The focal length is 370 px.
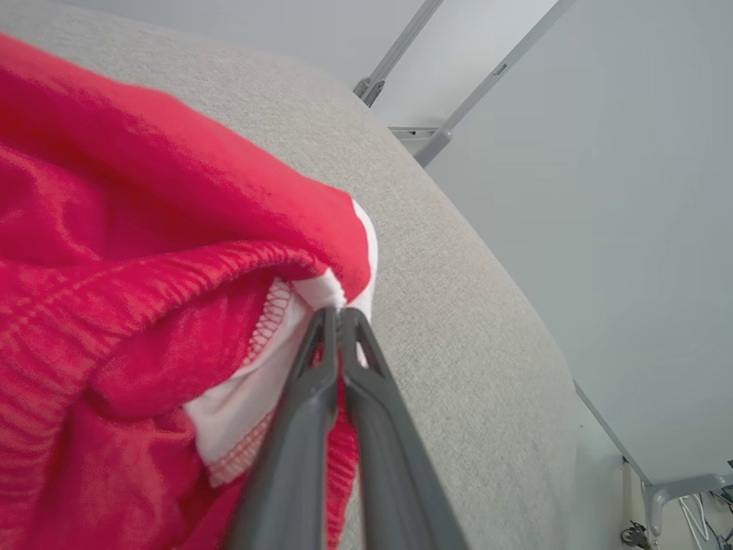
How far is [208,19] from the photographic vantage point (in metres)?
0.648

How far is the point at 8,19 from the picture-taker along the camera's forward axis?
0.180 meters

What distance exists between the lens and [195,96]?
9.48 inches

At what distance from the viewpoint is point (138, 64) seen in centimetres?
22.7

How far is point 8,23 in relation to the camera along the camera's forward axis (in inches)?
6.96

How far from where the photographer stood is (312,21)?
0.774 m

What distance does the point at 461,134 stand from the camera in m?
0.973
